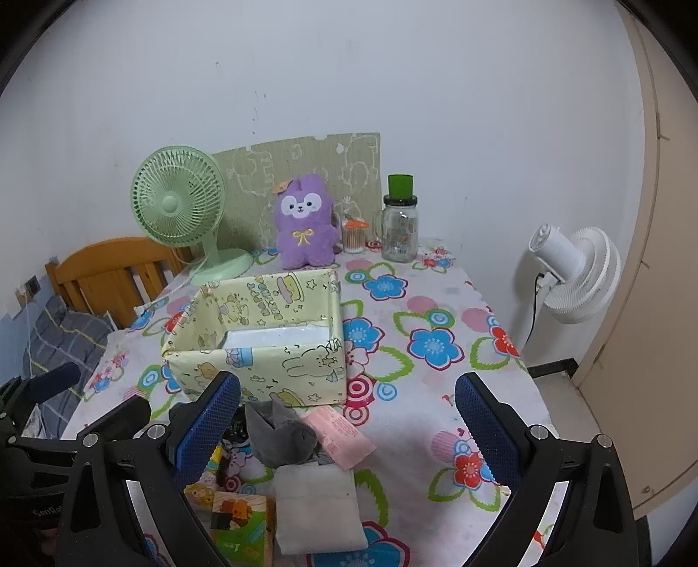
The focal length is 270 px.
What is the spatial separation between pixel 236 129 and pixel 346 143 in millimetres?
281

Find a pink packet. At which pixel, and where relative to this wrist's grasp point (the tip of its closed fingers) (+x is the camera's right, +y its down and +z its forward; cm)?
(340, 436), offset (-0.7, 10.3, 11.8)

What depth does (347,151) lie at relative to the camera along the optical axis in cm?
57.5

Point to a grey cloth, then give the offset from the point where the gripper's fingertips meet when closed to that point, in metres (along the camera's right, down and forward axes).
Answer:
[279,436], offset (-0.059, 0.083, 0.077)

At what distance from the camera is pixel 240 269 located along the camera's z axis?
594mm

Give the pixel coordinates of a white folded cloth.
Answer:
(319,506)

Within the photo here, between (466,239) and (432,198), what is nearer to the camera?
(432,198)

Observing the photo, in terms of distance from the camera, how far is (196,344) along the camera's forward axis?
0.984ft

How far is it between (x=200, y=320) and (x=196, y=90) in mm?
607

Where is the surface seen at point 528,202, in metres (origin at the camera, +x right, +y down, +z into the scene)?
(0.534, -0.283, 0.618)

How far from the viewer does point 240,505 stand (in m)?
0.169

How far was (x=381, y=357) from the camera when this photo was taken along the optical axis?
1.153ft

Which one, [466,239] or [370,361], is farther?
[466,239]

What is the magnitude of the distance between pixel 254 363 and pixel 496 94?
0.788 meters

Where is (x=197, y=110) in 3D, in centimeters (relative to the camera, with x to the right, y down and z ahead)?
(-38.4, -48.6, 48.4)

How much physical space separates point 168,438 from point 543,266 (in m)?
0.780

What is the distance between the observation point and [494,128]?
1.692 feet

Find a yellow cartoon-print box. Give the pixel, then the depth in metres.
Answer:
(262, 371), 0.245 metres

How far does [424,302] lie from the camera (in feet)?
1.484

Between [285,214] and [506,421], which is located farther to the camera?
[285,214]

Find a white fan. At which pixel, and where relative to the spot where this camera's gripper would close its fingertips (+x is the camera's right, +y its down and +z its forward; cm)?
(572, 275), offset (58.9, -9.8, 38.9)

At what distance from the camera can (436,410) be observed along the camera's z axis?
274 millimetres
